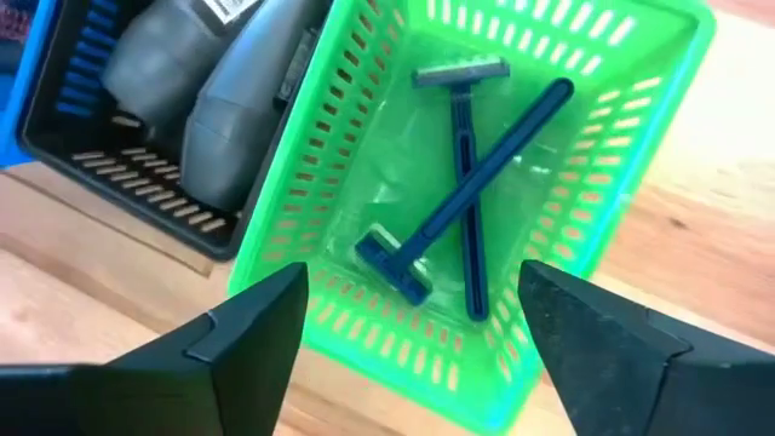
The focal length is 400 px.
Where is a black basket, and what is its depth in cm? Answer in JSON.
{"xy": [85, 137], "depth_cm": 18.4}
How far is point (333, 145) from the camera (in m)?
0.166
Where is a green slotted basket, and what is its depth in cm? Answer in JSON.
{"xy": [361, 173], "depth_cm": 19.3}
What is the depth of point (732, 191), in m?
0.166
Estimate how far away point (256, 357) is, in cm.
7.3
